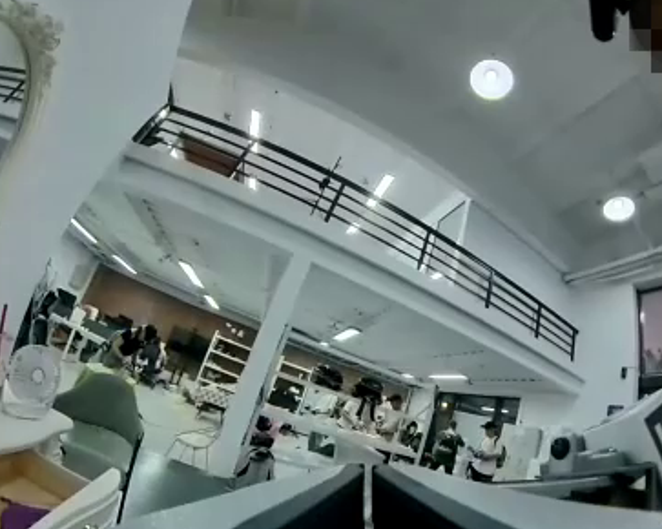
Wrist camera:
What depth would a depth sensor at the camera report for the spot at (305,177)? No need to be exact. Tell me briefly.
12 feet from the camera.
The spot at (551,234) vs the spot at (400,234): is the first one nearer the camera? (yes/no)
No
Compute the depth of the spot at (535,179) in camera coordinates. No need to be exact. Tell me briefly.
Somewhere near 14 feet.
